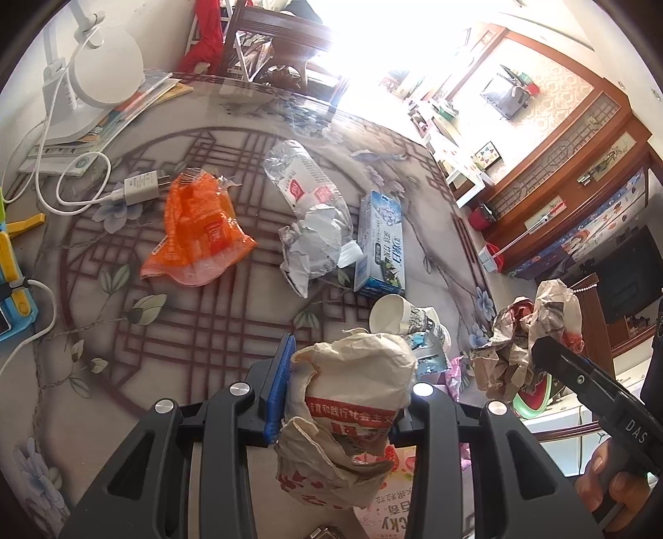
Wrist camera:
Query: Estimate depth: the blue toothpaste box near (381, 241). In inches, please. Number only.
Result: 11.5
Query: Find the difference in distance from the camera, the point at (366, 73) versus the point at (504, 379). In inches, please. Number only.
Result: 135.0
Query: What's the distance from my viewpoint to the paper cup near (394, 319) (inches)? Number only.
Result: 9.8
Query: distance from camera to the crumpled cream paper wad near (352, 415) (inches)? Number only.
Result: 2.6
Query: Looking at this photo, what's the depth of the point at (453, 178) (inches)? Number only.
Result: 91.0
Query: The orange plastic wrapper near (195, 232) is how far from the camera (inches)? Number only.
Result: 7.9
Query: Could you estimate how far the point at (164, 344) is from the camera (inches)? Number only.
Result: 7.0
